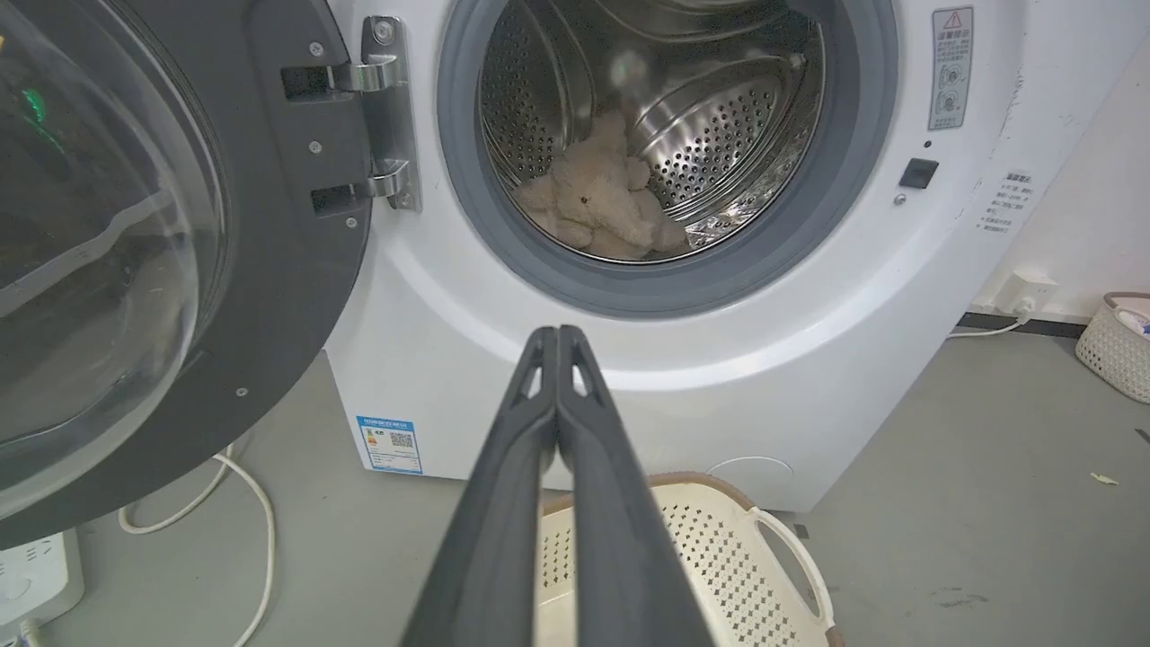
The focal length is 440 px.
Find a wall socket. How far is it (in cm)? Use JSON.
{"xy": [1028, 284], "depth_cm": 92.0}
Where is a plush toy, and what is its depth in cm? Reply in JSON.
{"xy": [588, 203], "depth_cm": 57.2}
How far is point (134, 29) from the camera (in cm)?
20.2
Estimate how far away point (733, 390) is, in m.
0.451
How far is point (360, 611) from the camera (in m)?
0.480
